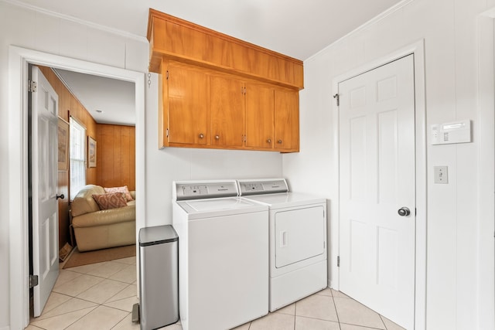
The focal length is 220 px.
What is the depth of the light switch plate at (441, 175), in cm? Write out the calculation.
Opposite edges: (440, 165), (440, 183)
Physical span: about 11.8 cm
Span in pixels = 183 - 165 = 18 px
Distance = focal length * physical span / span in pixels = 220 * 11.8 / 18 = 144.2 cm
